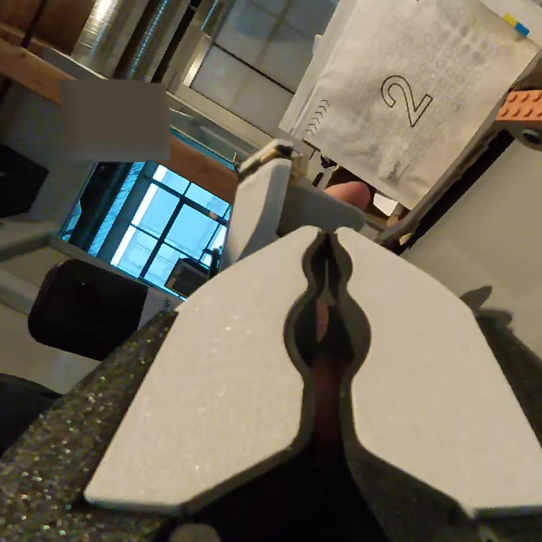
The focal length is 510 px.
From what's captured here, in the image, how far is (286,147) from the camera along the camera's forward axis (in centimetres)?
17.9

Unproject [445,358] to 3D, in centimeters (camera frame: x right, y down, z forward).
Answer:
(3.0, 1.5, 8.3)

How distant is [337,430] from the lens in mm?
249

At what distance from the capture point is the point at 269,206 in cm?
17.5

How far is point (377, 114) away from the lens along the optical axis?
0.40m

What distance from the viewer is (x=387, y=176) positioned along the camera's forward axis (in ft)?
1.41

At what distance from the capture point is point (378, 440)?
0.07 metres

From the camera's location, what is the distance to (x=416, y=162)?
40.3cm

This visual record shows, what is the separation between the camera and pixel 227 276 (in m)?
0.11

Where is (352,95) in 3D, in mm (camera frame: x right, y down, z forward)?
(70, -142, 404)

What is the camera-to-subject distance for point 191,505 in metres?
0.07
